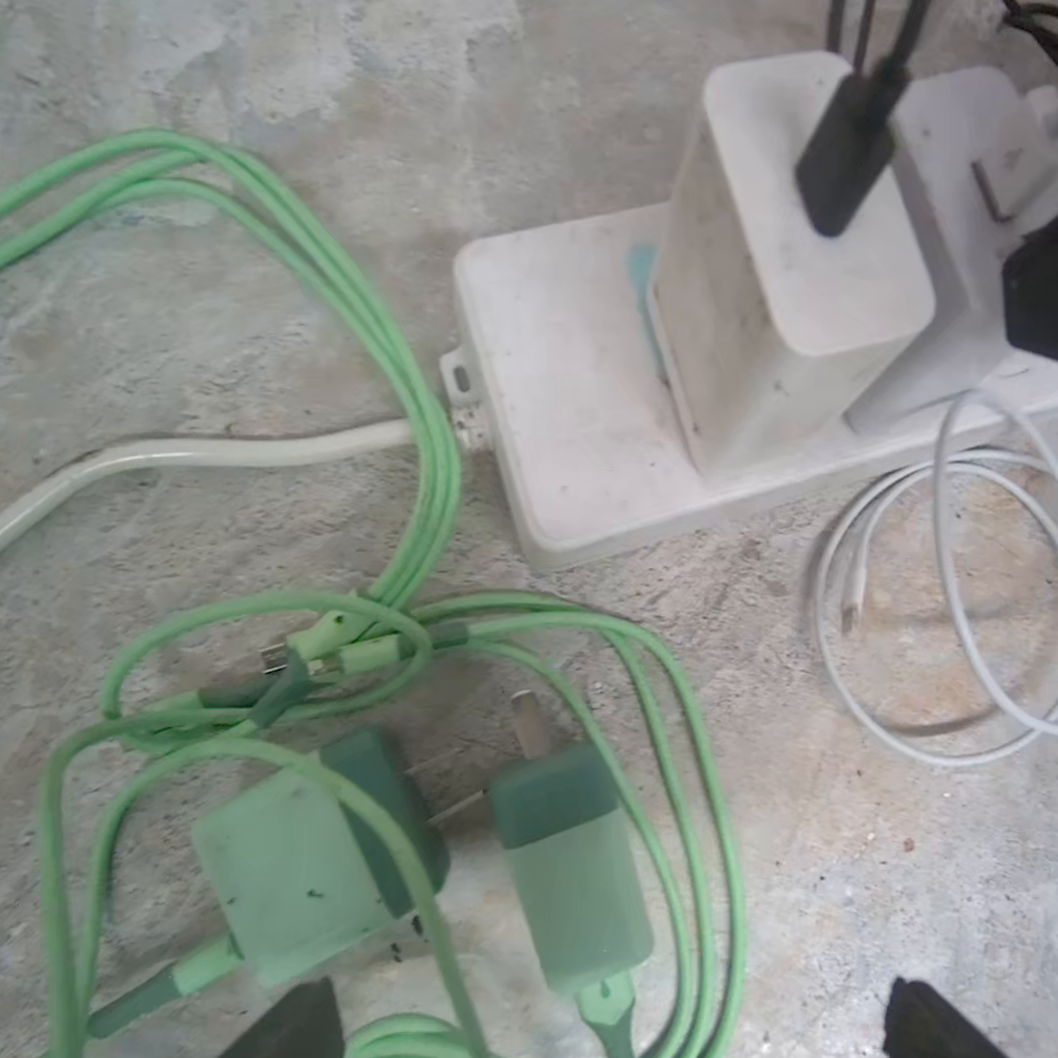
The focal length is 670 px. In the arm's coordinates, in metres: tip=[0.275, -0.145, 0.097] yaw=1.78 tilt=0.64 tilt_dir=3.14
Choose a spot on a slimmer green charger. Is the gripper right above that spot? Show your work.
Slimmer green charger: pixel (581, 895)
Where the gripper would land: (567, 921)
Gap right in the image: about 0.003 m
Gap up in the image: about 0.004 m
Image right, in the arm's axes = (cos(yaw), sin(yaw)) = (cos(1.78), sin(1.78)) = (-0.208, 0.978)
Image up, in the arm's axes = (-sin(yaw), cos(yaw)) = (-0.978, -0.208)
Move = gap right * image right + gap up * image up = 0.003 * (-0.208, 0.978) + 0.004 * (-0.978, -0.208) = (-0.005, 0.002) m
Target = tip + move = (0.275, -0.145) + (-0.005, 0.002) = (0.270, -0.143) m
Length of the move = sqrt((-0.005)^2 + 0.002^2) = 0.005 m
Lined up (within 0.02 m)? 0.005 < 0.02, so yes
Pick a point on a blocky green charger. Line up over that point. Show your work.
Blocky green charger: pixel (295, 875)
Where the gripper would land: (567, 921)
Gap right in the image: about -0.060 m
Gap up in the image: about 0.009 m
Image right, in the arm's axes = (cos(yaw), sin(yaw)) = (cos(1.78), sin(1.78)) = (-0.208, 0.978)
Image up, in the arm's axes = (-sin(yaw), cos(yaw)) = (-0.978, -0.208)
Move = gap right * image right + gap up * image up = -0.060 * (-0.208, 0.978) + 0.009 * (-0.978, -0.208) = (0.004, -0.061) m
Target = tip + move = (0.275, -0.145) + (0.004, -0.061) = (0.279, -0.206) m
Length of the move = sqrt(0.004^2 + (-0.061)^2) = 0.061 m
Lined up to begin with (within 0.02 m)? 0.061 >= 0.02, so no
